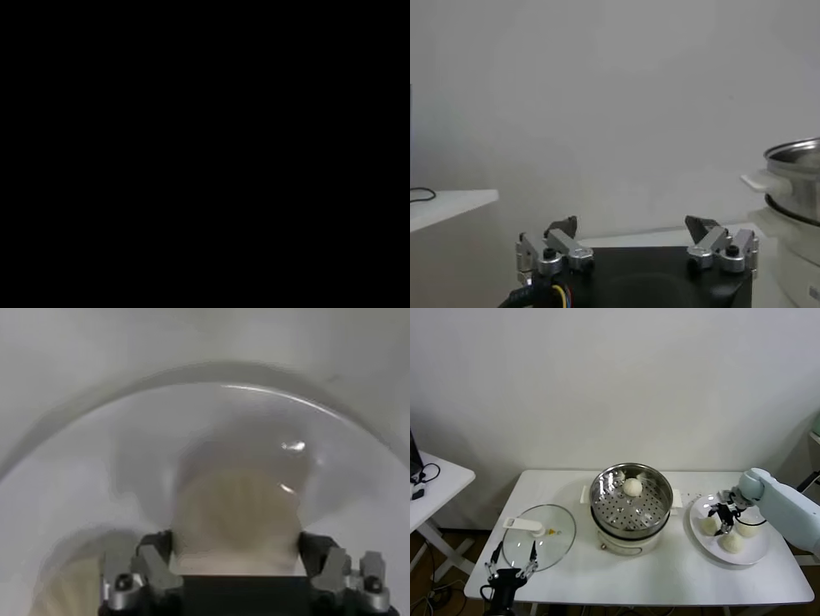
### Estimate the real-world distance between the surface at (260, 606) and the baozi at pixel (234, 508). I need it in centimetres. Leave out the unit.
8.6

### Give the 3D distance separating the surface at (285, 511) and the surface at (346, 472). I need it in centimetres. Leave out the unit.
4.7

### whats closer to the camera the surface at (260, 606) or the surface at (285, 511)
surface at (260, 606)

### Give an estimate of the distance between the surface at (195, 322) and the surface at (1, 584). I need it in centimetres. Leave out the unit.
19.8

